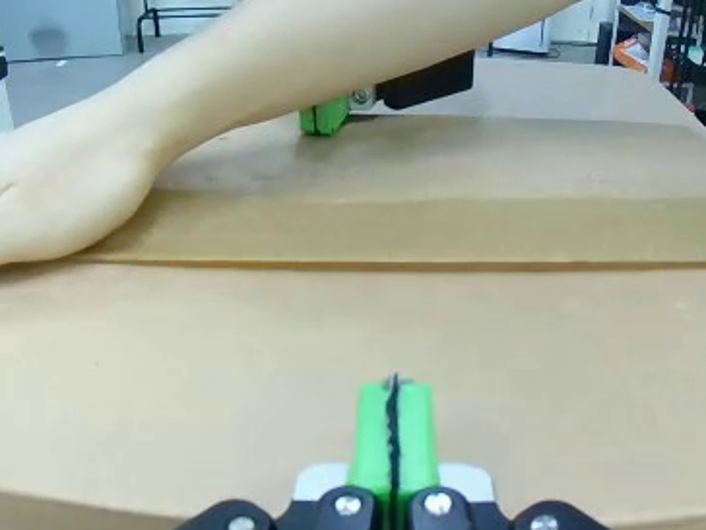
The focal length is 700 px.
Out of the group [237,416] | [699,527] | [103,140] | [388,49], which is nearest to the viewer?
[699,527]

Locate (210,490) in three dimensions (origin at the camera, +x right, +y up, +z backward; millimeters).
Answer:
(-34, -54, -158)

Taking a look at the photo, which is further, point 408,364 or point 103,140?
point 103,140

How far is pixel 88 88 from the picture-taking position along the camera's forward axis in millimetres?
3255

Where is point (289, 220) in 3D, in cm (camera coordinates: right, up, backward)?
(-2.5, 1.7, -26.9)

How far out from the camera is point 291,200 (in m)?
0.29

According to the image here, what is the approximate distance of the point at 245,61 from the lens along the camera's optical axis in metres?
0.26

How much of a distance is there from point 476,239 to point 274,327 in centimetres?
8.3

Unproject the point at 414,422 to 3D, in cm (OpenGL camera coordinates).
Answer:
(1.2, -3.2, -14.0)

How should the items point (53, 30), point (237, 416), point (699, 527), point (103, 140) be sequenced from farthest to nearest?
point (53, 30), point (103, 140), point (237, 416), point (699, 527)

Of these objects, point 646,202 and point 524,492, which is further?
point 646,202

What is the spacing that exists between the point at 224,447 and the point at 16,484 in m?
0.06

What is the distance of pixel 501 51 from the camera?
3.71 meters

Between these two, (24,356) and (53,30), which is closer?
(24,356)

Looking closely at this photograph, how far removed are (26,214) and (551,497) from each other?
0.19m

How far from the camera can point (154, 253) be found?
246mm

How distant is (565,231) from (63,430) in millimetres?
188

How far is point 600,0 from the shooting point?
3.73m

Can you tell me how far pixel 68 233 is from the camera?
0.24 metres

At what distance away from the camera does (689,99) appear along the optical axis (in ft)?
8.32

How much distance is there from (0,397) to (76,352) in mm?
28

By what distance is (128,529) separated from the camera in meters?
0.16

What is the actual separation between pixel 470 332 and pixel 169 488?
0.326 ft
